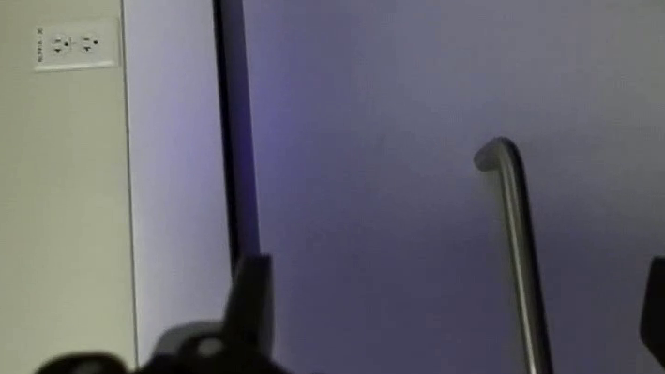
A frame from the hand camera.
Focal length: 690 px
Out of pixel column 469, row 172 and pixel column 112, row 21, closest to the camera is pixel column 469, row 172.
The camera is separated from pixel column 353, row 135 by 24.3 cm.
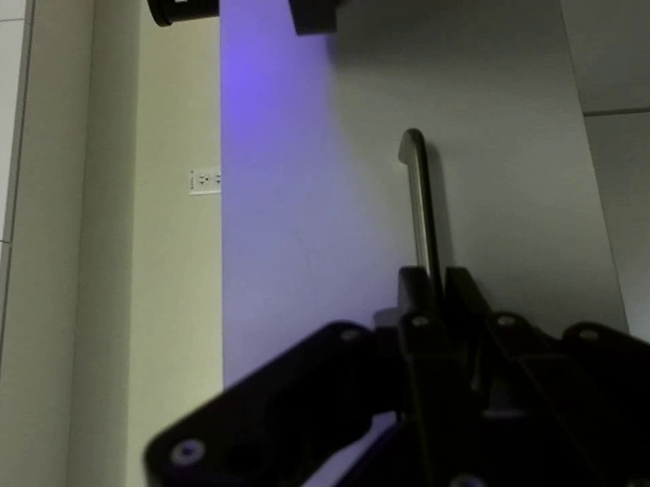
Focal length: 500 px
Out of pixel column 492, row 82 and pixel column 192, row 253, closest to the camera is pixel column 492, row 82.
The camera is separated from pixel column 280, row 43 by 21.3 cm.
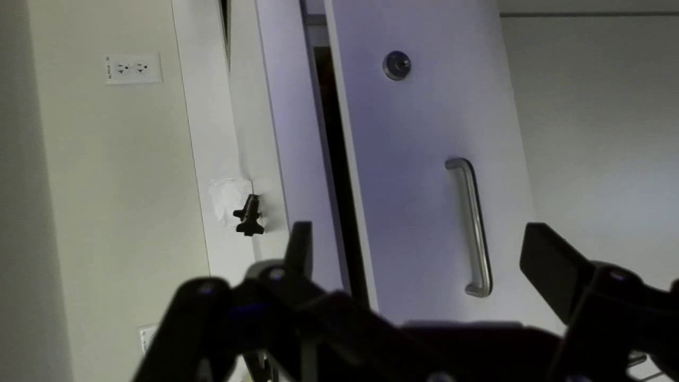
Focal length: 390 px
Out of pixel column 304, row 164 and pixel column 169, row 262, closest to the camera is pixel column 304, row 164.
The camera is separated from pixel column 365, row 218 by 29.9 cm.
